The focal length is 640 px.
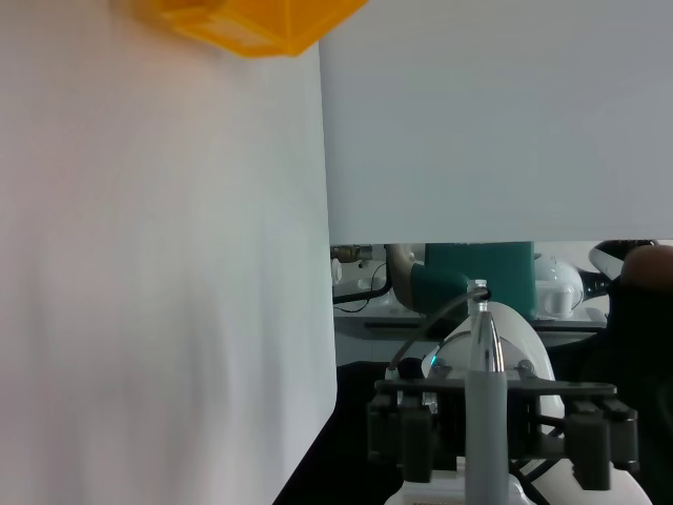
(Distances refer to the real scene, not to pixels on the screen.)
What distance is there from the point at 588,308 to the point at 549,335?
0.559 ft

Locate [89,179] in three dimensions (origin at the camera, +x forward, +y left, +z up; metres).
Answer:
(0.330, 0.122, 0.039)

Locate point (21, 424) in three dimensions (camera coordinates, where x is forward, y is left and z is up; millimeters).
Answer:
(281, 133, -74)

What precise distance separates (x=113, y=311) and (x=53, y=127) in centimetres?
10.1

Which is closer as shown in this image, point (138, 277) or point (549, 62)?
point (138, 277)

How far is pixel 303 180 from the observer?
2.243ft

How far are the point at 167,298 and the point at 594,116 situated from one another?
524 millimetres

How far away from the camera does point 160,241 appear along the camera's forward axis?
0.396m

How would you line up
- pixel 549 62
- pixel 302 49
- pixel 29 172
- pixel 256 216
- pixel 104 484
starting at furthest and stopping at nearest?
pixel 549 62
pixel 256 216
pixel 302 49
pixel 104 484
pixel 29 172

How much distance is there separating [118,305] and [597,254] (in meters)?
1.941

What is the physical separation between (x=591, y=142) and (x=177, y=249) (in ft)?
1.642

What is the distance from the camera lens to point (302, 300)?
0.673 metres

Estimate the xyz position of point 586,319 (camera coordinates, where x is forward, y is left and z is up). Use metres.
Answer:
(2.031, -0.809, -0.202)

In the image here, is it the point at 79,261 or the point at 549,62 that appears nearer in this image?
the point at 79,261

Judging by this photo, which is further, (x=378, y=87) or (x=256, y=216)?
(x=378, y=87)

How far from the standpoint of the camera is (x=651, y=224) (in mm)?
711

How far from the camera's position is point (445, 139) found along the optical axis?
75.4cm

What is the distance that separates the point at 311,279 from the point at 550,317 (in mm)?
1350

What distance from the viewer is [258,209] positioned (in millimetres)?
556

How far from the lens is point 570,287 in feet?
6.121

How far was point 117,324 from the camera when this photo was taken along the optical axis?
0.351 meters

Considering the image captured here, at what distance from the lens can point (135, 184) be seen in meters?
0.370

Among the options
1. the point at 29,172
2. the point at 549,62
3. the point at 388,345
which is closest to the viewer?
the point at 29,172
